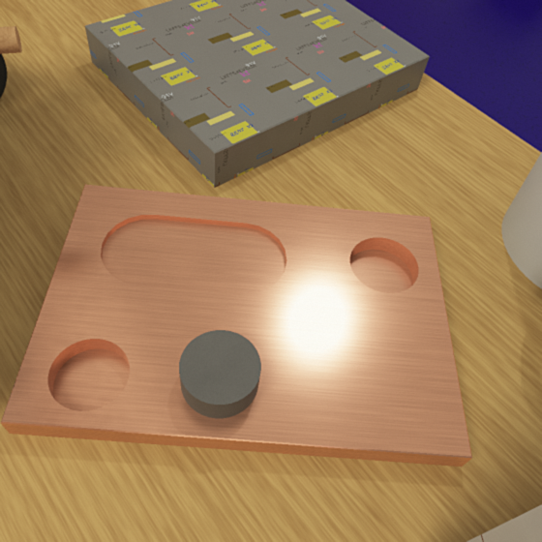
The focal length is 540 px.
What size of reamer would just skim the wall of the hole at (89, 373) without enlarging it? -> about 0.04 m
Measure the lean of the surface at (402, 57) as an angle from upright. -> about 90°
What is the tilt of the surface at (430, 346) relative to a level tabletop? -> about 0°
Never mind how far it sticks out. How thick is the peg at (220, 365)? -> about 0.04 m
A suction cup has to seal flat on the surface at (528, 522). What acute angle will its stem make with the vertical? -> about 90°
